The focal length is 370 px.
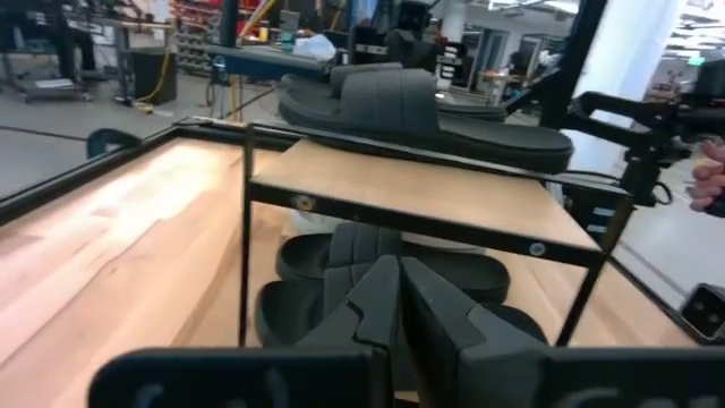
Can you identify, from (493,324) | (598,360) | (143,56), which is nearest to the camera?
(598,360)

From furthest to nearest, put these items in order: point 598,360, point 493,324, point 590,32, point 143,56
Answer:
point 143,56, point 590,32, point 493,324, point 598,360

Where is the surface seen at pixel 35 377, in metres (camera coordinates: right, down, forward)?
(-0.234, 0.121, 0.258)

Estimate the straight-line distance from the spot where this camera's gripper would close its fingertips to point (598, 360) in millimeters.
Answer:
76

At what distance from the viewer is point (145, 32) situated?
10.944ft

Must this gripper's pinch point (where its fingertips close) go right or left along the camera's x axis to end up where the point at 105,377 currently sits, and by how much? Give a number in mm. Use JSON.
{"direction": "left", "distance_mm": 35}

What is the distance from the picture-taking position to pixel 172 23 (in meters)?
3.393

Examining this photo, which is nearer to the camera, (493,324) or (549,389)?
(549,389)

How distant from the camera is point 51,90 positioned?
3.064 meters

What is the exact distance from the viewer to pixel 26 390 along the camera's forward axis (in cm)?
25.0

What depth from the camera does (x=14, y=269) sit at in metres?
0.346

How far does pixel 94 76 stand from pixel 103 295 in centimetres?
401.5

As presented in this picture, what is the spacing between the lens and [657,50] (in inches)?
112.39

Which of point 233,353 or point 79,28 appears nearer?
point 233,353

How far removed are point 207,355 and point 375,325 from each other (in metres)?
0.035

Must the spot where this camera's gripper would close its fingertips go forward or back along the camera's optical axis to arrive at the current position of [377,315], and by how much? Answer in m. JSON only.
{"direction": "back", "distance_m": 0.041}

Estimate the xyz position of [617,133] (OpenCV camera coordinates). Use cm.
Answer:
(47.2, -14.0, 68.0)

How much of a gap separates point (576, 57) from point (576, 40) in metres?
0.029

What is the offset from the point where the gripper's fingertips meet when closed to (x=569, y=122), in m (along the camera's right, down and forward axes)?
(0.384, -0.184, 0.596)

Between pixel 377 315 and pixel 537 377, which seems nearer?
pixel 537 377

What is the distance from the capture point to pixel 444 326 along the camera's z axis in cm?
6.5

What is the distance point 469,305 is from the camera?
7.3 cm

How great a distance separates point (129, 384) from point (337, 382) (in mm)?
20

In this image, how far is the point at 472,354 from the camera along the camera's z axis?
0.182 ft

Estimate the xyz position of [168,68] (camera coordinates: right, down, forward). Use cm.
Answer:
(-175.9, -124.3, 324.2)

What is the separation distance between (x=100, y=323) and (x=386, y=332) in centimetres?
34.2
